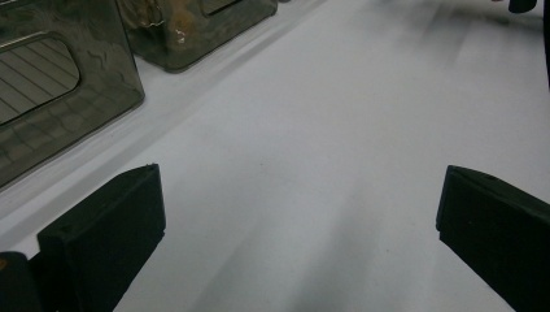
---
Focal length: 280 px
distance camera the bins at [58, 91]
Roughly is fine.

approximately 14cm

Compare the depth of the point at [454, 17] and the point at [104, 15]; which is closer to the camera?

the point at [104, 15]

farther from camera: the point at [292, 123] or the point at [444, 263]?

the point at [292, 123]

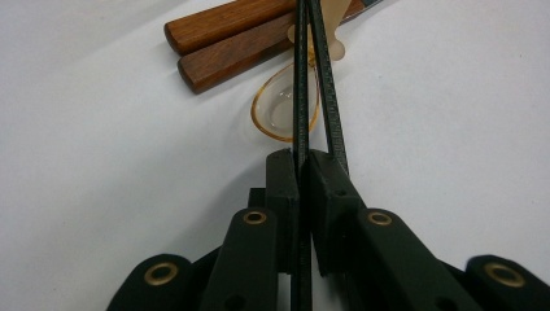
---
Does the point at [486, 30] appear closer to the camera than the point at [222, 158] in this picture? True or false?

false

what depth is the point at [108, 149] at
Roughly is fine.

approximately 12cm

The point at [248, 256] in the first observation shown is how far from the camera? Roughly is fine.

approximately 13cm

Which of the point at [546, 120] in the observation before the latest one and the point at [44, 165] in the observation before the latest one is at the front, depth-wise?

the point at [44, 165] in the observation before the latest one

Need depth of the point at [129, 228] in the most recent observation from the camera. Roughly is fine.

approximately 11cm

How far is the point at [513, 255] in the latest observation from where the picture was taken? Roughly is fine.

approximately 11cm

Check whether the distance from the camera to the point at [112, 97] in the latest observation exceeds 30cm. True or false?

false

